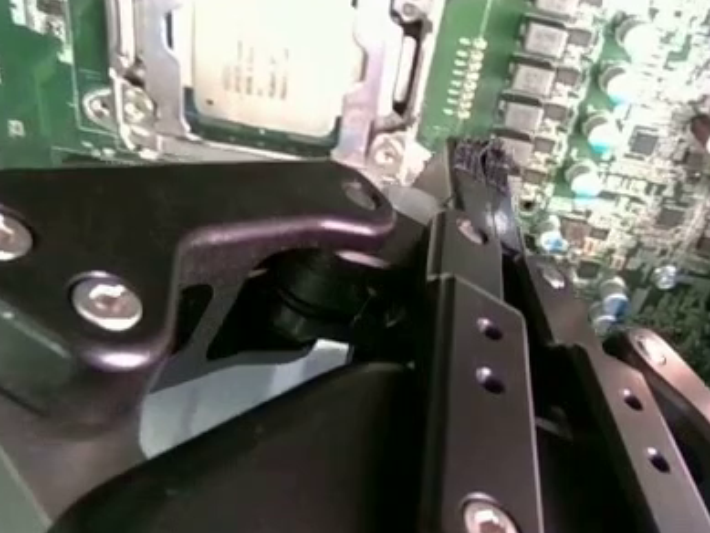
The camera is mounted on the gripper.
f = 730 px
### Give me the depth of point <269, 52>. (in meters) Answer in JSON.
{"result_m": 0.191}

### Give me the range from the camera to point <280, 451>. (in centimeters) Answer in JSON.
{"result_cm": 7.3}

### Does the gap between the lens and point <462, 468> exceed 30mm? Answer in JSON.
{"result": true}

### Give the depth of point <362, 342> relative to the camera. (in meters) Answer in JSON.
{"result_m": 0.119}

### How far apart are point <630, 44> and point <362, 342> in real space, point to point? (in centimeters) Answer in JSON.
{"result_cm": 11.4}

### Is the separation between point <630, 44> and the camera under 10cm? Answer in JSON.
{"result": false}

